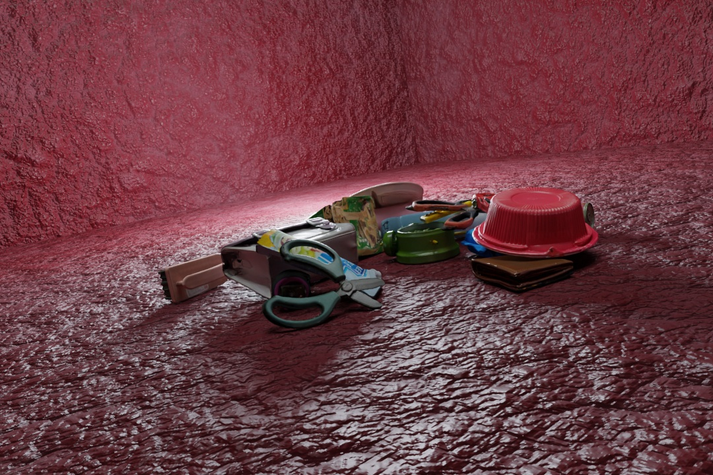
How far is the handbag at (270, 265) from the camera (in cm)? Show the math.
Edge pixels: (223, 273), (356, 245)
True size across the line of sight ~ 23.6 cm
Size in pixels = sqrt((356 - 223)**2 + (273 - 245)**2) = 136 px
Focal length ~ 610 px
Depth = focal length * true size / size in pixels = 610 * 23.6 / 136 = 105.9 cm
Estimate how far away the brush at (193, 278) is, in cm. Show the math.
Edge pixels: (162, 287), (223, 271)
True size across the line of sight ~ 11.2 cm
Size in pixels = sqrt((223 - 162)**2 + (287 - 271)**2) = 63 px
Depth = focal length * true size / size in pixels = 610 * 11.2 / 63 = 108.4 cm
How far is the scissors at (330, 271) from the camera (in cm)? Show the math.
Edge pixels: (262, 306), (381, 305)
True size across the line of sight ~ 16.4 cm
Size in pixels = sqrt((381 - 262)**2 + (306 - 305)**2) = 119 px
Depth = focal length * true size / size in pixels = 610 * 16.4 / 119 = 84.1 cm
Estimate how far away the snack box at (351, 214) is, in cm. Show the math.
Edge pixels: (311, 217), (375, 217)
True size across the line of sight ~ 12.7 cm
Size in pixels = 375 - 311 = 64 px
Depth = focal length * true size / size in pixels = 610 * 12.7 / 64 = 121.0 cm
